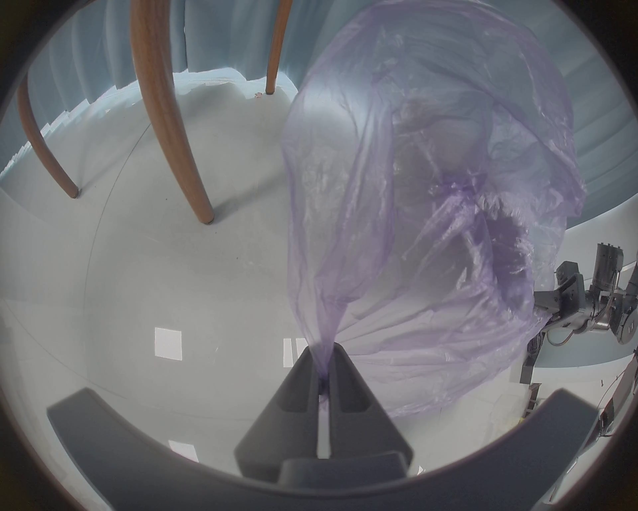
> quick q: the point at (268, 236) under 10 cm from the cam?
no
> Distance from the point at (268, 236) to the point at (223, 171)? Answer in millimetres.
157 mm
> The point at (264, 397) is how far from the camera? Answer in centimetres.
21.7 cm
